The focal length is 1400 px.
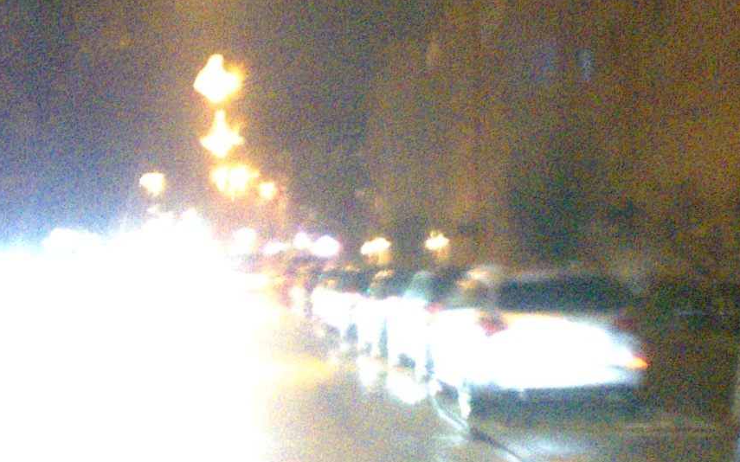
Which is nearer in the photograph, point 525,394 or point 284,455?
point 284,455

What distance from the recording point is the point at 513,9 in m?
54.0

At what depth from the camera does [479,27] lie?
212 ft

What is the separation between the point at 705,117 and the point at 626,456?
3593 millimetres

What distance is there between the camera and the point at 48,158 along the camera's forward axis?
75200 millimetres

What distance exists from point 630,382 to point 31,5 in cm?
1707

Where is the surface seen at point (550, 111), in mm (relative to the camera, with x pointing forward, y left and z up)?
(53927, -6884, 4336)

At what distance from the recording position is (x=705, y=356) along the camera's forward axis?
13.4 m

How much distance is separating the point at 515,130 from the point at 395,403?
39095mm

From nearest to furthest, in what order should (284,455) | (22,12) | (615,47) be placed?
(284,455)
(22,12)
(615,47)

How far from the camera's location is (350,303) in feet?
98.2

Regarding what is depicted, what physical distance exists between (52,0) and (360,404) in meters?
15.2

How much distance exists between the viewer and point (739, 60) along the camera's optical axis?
1309 centimetres

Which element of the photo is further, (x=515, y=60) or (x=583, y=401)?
(x=515, y=60)

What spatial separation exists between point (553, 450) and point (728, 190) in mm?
2868

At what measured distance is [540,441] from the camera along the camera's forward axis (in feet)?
44.5

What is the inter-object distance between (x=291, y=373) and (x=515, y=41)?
3577 centimetres

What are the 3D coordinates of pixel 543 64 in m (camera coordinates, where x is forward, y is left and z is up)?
(53.93, -6.57, 6.04)

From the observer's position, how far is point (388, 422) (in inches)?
536

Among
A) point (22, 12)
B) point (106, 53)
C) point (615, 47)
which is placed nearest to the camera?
point (22, 12)

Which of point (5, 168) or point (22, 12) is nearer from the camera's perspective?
point (22, 12)

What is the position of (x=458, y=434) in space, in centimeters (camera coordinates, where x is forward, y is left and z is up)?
(1344, -84, -186)

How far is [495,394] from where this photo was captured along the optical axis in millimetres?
13719
